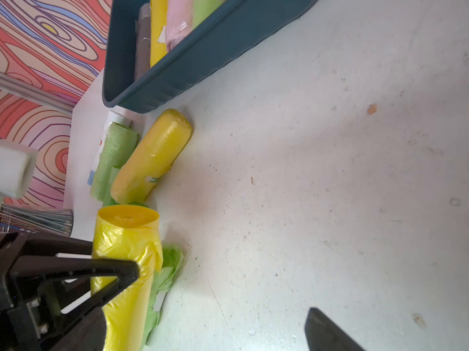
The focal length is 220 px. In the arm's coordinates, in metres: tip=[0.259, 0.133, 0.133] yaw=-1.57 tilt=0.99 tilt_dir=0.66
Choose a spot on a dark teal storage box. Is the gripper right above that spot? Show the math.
Dark teal storage box: pixel (245, 21)
Where the gripper would land: (306, 291)
Gap right in the image: about -0.010 m
Gap up in the image: about 0.222 m
Image right, in the arm's axes = (cos(yaw), sin(yaw)) = (cos(-1.57), sin(-1.57)) = (0.001, -1.000)
Image up, in the arm's axes = (-sin(yaw), cos(yaw)) = (1.000, 0.001)
Move = gap right * image right + gap up * image up = -0.010 * (0.001, -1.000) + 0.222 * (1.000, 0.001) = (0.222, 0.010) m
New position = tip + move = (0.259, 0.133) + (0.222, 0.010) = (0.481, 0.143) m
Length of the move = sqrt(0.222^2 + 0.010^2) = 0.222 m
Lined up (within 0.02 m)? 0.222 >= 0.02, so no
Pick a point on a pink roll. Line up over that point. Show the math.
Pink roll: pixel (177, 25)
Where the gripper would land: (306, 291)
Gap right in the image: about -0.103 m
Gap up in the image: about 0.288 m
Image right, in the arm's axes = (cos(yaw), sin(yaw)) = (cos(-1.57), sin(-1.57)) = (0.001, -1.000)
Image up, in the arm's axes = (-sin(yaw), cos(yaw)) = (1.000, 0.001)
Move = gap right * image right + gap up * image up = -0.103 * (0.001, -1.000) + 0.288 * (1.000, 0.001) = (0.288, 0.103) m
New position = tip + move = (0.259, 0.133) + (0.288, 0.103) = (0.547, 0.236) m
Length of the move = sqrt(0.288^2 + 0.103^2) = 0.306 m
Lined up already (within 0.02 m)? 0.306 >= 0.02, so no
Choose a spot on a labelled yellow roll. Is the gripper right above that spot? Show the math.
Labelled yellow roll: pixel (153, 157)
Where the gripper would land: (306, 291)
Gap right in the image: about -0.174 m
Gap up in the image: about 0.150 m
Image right, in the arm's axes = (cos(yaw), sin(yaw)) = (cos(-1.57), sin(-1.57)) = (0.001, -1.000)
Image up, in the arm's axes = (-sin(yaw), cos(yaw)) = (1.000, 0.001)
Move = gap right * image right + gap up * image up = -0.174 * (0.001, -1.000) + 0.150 * (1.000, 0.001) = (0.150, 0.174) m
New position = tip + move = (0.259, 0.133) + (0.150, 0.174) = (0.409, 0.307) m
Length of the move = sqrt(0.150^2 + 0.174^2) = 0.230 m
Lined up (within 0.02 m)? 0.230 >= 0.02, so no
